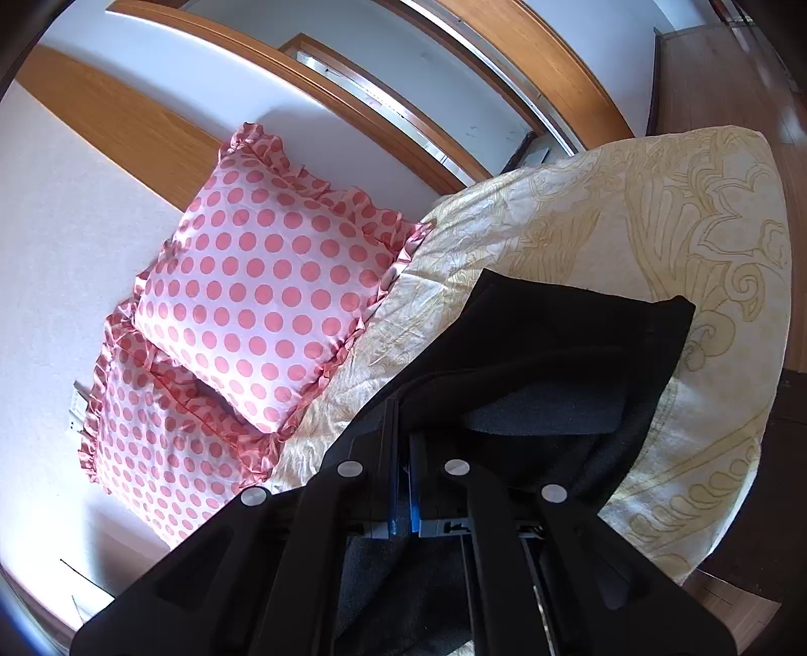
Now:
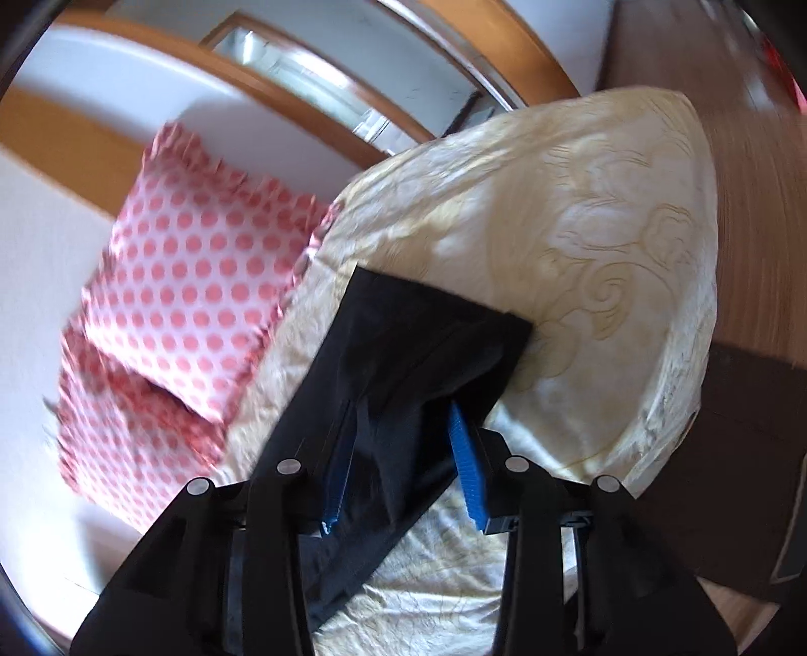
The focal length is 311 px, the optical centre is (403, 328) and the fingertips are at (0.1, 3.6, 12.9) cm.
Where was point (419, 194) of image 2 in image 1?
[538, 210]
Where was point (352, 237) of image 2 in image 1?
[459, 251]
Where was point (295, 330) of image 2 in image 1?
[388, 341]
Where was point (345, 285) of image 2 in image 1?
[466, 292]
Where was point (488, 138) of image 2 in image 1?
[603, 163]
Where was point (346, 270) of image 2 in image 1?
[459, 279]
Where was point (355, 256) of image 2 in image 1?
[469, 266]
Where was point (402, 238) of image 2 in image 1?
[530, 249]
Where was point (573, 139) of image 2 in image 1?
[687, 167]
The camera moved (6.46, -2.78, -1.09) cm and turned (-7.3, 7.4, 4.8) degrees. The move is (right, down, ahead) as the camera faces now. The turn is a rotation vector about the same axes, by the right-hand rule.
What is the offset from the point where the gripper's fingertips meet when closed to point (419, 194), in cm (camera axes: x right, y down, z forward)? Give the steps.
Match in image 1: (538, 210)
Lens distortion: too large to triangulate
Depth by eye ≈ 25.2 cm
Right of the camera ≈ 1.4 cm
Down from the camera ≈ -11.7 cm
Offset = (right, down, depth) − fingertips = (1.4, -11.7, 25.2) − (0.1, 3.6, 12.9) = (1.3, -15.3, 12.3) cm
Between the fingers? no
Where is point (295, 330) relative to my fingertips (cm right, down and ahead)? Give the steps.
Match in image 1: (388, 341)
Lens distortion: too large to triangulate
Depth by eye ≈ 35.3 cm
Right of the camera ≈ -12.8 cm
Down from the camera ≈ 0.3 cm
Offset = (right, down, depth) − fingertips = (-12.8, 0.3, 35.3) − (0.1, 3.6, 12.9) = (-12.9, -3.3, 22.4) cm
Between the fingers? no
